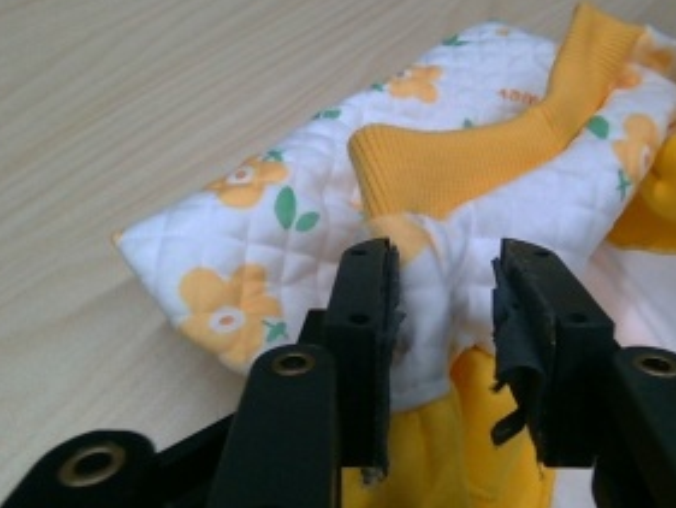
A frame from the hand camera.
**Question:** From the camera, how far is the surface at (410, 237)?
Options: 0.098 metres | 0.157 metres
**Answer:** 0.098 metres

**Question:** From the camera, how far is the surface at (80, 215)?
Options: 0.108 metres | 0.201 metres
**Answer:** 0.201 metres

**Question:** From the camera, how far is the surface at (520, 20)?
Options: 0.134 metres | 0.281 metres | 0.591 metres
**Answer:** 0.281 metres

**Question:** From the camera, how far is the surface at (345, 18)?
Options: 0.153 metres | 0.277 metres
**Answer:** 0.277 metres

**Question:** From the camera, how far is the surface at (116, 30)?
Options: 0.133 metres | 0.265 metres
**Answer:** 0.265 metres

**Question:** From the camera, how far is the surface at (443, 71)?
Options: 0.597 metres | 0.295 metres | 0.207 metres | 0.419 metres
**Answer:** 0.207 metres

